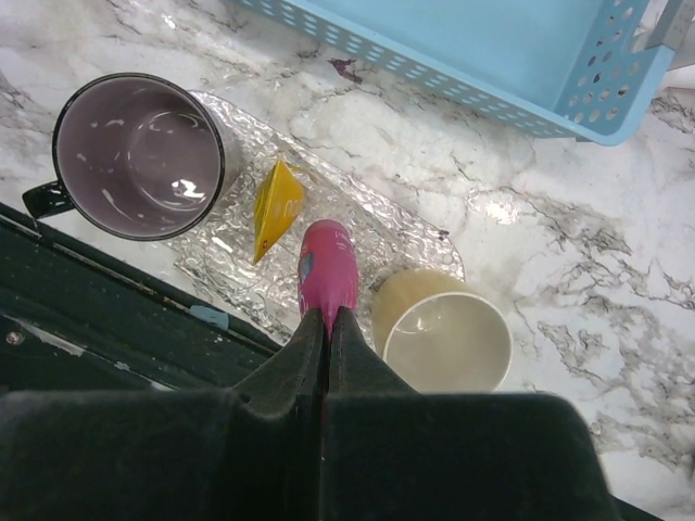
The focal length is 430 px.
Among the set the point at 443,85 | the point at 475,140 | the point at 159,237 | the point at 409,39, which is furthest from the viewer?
the point at 475,140

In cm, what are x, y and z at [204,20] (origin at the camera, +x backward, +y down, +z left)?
(-29.6, -17.1, 10.3)

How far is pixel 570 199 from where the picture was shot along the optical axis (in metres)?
0.352

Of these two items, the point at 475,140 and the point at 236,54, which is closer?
the point at 236,54

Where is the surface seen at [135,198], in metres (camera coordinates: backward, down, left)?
(-0.287, -0.044, 0.146)

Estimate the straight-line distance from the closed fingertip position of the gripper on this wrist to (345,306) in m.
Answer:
0.007

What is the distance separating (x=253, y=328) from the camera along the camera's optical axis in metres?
0.352

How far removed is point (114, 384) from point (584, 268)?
0.408 m

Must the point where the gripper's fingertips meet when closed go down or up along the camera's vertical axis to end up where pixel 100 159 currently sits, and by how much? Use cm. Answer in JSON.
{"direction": "up", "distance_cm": 8.3}

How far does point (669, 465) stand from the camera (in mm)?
423

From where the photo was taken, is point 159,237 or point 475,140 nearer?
point 159,237

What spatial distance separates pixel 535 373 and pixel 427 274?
6.77 inches

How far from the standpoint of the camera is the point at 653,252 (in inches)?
14.58

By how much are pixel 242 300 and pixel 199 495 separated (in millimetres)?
319

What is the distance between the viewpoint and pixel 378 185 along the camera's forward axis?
33.3 centimetres

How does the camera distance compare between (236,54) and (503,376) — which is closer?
(503,376)

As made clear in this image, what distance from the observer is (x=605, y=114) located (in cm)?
27.4

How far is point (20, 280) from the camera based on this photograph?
1.057 feet

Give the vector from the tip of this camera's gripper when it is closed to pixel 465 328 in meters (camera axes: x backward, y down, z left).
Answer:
(-0.150, 0.026, -0.086)

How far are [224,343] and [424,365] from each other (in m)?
0.164

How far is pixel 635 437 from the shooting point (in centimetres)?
41.2

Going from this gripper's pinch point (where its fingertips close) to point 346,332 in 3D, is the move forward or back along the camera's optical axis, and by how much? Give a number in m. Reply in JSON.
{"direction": "back", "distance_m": 0.033}

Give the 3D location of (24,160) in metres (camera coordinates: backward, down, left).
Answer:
(-0.304, -0.075, 0.236)

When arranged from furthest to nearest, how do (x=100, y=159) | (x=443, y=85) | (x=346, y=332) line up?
(x=443, y=85) > (x=100, y=159) > (x=346, y=332)

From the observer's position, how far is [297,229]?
0.333 meters

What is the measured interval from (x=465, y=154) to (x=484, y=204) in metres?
0.044

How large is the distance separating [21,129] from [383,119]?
10.30 inches
